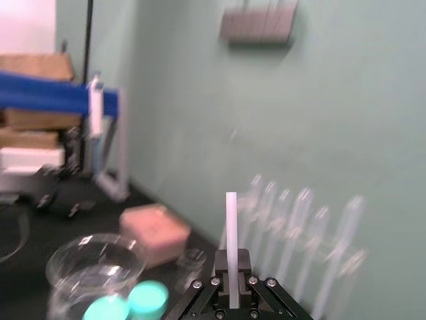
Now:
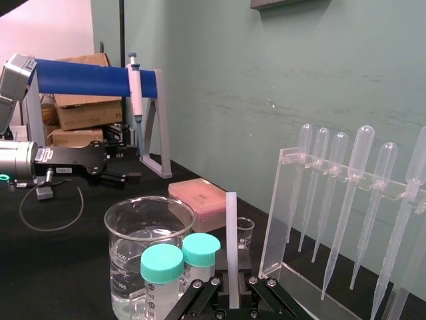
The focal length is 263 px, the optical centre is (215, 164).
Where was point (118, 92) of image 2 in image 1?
[76, 109]
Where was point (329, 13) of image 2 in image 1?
[289, 58]
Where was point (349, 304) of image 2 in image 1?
out of view
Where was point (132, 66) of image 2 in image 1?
[94, 87]
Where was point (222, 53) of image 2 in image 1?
[189, 75]
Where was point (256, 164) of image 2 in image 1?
[214, 187]
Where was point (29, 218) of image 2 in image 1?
out of view
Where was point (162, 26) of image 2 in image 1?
[130, 38]
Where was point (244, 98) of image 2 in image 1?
[207, 122]
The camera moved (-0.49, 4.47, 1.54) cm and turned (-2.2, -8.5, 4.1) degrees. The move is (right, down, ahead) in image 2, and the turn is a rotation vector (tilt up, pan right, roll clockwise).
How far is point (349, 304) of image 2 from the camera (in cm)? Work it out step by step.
Match in image 1: out of view, so can't triangulate
Depth by eye ≈ 33.6 cm
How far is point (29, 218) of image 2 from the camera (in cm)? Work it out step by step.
Match in image 1: out of view, so can't triangulate
Depth by eye ≈ 46.6 cm
